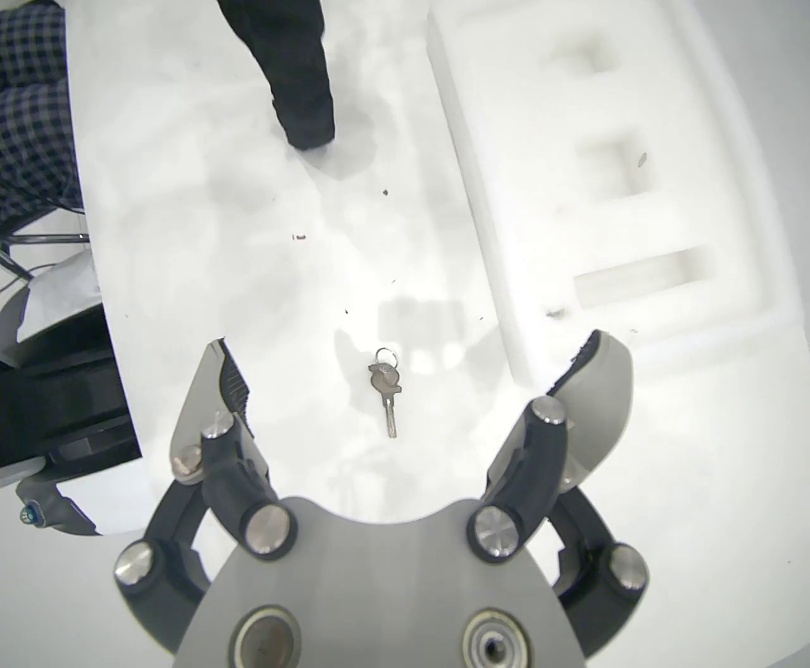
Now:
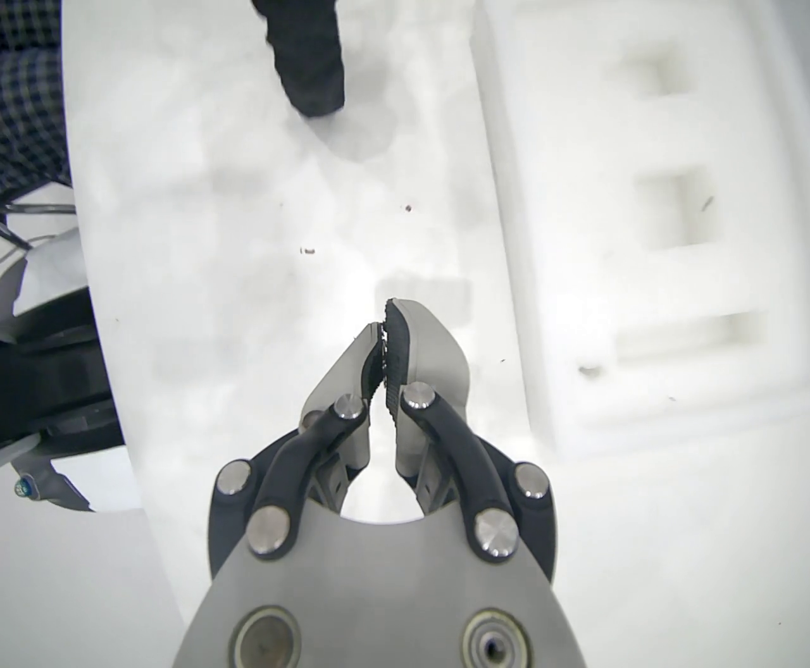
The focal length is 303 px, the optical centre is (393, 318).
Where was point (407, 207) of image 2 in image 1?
[386, 192]
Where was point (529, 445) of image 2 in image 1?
[515, 393]
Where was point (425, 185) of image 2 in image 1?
[399, 171]
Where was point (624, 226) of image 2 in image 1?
[571, 186]
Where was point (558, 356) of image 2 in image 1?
[527, 302]
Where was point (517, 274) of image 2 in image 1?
[485, 238]
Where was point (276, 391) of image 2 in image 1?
[279, 367]
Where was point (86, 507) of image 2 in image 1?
[92, 531]
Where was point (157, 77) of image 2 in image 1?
[158, 99]
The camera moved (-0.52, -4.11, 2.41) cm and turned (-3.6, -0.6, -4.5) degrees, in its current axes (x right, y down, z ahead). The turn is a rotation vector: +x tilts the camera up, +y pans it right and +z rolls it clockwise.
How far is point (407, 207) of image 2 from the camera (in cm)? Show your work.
In image 1: (386, 192)
Lens distortion: small
With the camera's turn undone = (386, 192) rotated by (3.6, 0.6, 4.5) degrees = (400, 169)
Disparity in y = 169 - 207 = -38 px
Pixels from centre = 169 - 318 = -149 px
Depth = (focal length × move down - pixels from centre × move ahead) / disparity = (303 × (-4.11) - (-149) × 2.41) / (-38) = (-1245.33 - (-359.09)) / (-38) = -886.24 / (-38) = 23.3 cm
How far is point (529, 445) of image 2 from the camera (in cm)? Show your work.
In image 1: (515, 393)
Lens distortion: small
With the camera's turn undone = (515, 393) rotated by (3.6, 0.6, 4.5) degrees = (511, 383)
Disparity in y = 383 - 445 = -62 px
Pixels from centre = 383 - 318 = 65 px
Depth = (focal length × move down - pixels from centre × move ahead) / disparity = (303 × (-4.11) - 65 × 2.41) / (-62) = (-1245.33 - 156.65) / (-62) = -1401.98 / (-62) = 22.6 cm
